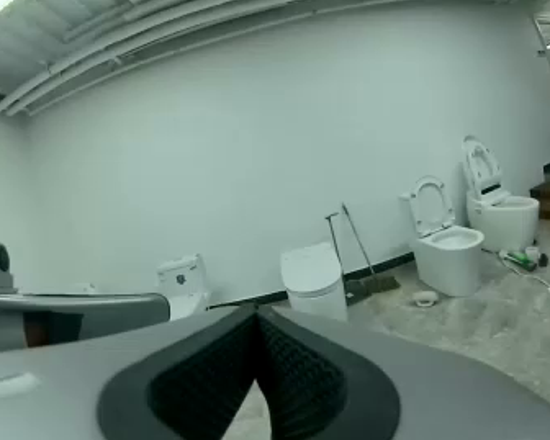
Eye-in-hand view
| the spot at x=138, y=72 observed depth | 1.82 m |
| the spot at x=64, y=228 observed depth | 1.99 m |
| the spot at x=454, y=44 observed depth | 1.92 m |
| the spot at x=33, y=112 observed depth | 1.73 m |
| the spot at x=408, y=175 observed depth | 2.11 m |
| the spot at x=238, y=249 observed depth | 2.13 m |
